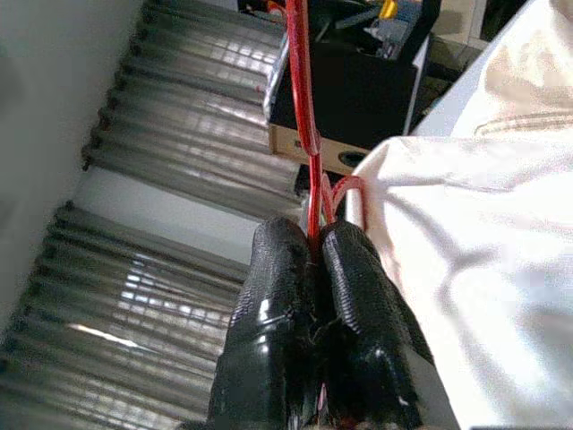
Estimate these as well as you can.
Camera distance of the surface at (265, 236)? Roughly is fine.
8 cm
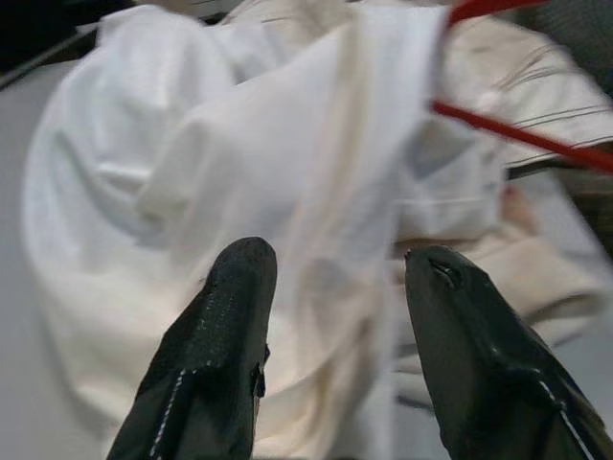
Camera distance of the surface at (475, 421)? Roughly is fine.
7 cm
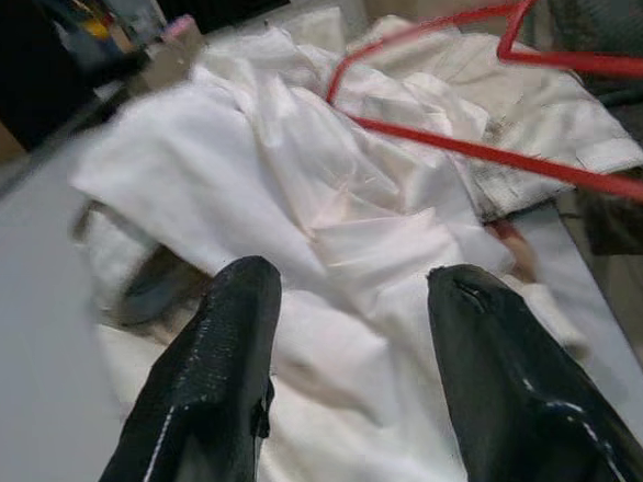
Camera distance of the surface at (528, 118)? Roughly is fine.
31 cm
